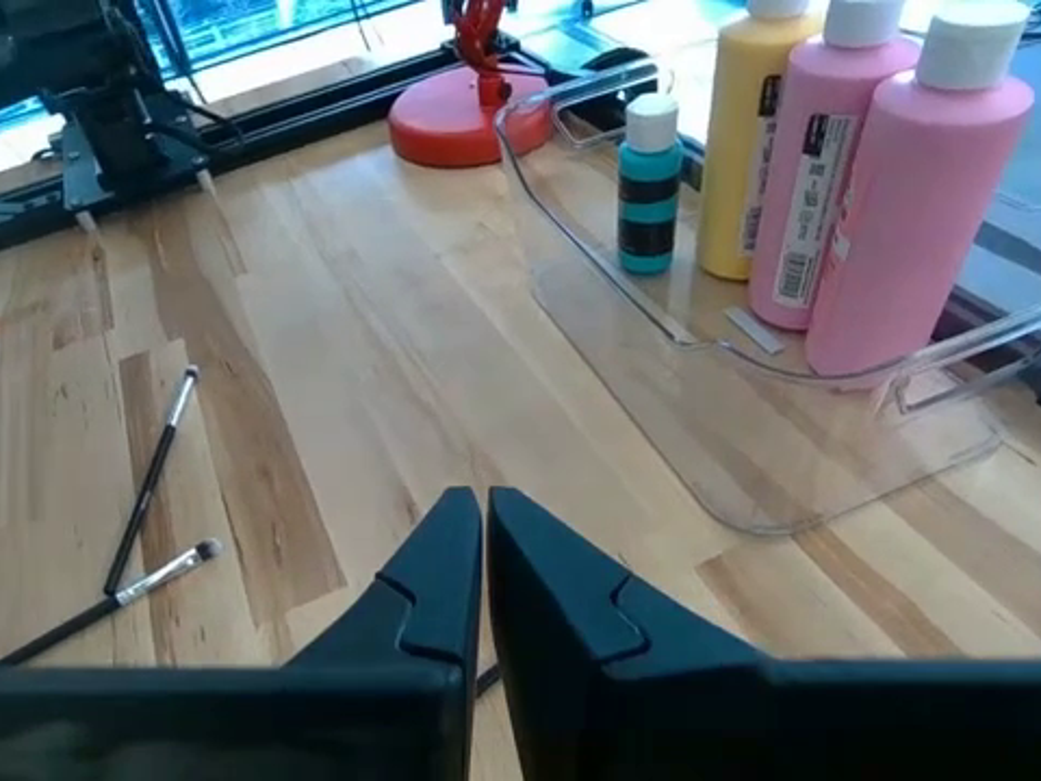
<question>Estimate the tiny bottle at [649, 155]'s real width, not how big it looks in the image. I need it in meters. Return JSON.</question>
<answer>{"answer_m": 0.032}</answer>
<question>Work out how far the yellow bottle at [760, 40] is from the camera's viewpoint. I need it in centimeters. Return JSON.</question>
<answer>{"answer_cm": 32.0}</answer>
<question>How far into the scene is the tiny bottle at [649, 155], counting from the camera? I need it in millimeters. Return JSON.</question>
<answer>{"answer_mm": 378}</answer>
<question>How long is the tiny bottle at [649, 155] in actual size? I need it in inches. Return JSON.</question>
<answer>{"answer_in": 4.0}</answer>
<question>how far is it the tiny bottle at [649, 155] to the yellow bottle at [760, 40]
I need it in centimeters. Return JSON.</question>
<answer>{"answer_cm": 7.5}</answer>
